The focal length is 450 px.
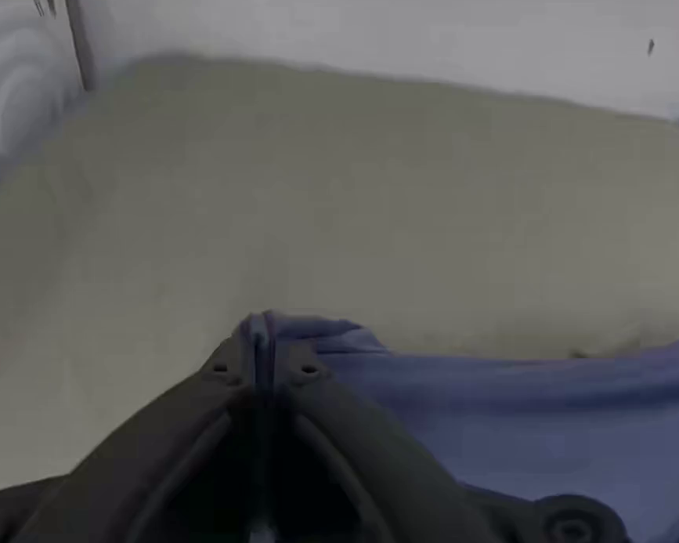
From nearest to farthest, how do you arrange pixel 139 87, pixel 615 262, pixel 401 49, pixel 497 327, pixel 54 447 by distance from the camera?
pixel 54 447 → pixel 497 327 → pixel 615 262 → pixel 139 87 → pixel 401 49

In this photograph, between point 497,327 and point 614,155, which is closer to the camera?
point 497,327

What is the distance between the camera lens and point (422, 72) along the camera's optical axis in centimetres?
105.0

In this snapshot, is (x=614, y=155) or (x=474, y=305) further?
(x=614, y=155)

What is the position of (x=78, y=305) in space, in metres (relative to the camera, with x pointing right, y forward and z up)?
(-0.319, 0.493, -0.058)

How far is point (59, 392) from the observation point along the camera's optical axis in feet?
1.379

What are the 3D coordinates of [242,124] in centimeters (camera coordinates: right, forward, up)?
(-18.3, 79.5, 27.8)

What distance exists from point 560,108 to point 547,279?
24.46 inches

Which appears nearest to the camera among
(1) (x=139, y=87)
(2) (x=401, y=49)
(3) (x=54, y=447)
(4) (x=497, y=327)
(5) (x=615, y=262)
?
(3) (x=54, y=447)

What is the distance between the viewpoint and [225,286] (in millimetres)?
548

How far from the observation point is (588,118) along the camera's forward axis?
0.974 m

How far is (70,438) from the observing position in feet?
1.290

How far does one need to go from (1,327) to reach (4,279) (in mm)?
82

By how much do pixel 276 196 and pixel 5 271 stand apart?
42.0cm

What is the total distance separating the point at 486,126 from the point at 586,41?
0.439m

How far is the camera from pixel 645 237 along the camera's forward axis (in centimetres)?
68.6

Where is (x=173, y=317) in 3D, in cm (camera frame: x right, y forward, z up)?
(-19.5, 50.9, -6.1)

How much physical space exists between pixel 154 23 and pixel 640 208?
1.224 meters

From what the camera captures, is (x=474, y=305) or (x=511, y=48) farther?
(x=511, y=48)

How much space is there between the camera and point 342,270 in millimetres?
587

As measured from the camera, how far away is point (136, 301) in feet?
1.690

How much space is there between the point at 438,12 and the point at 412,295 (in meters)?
0.746

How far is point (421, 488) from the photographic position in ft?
0.224
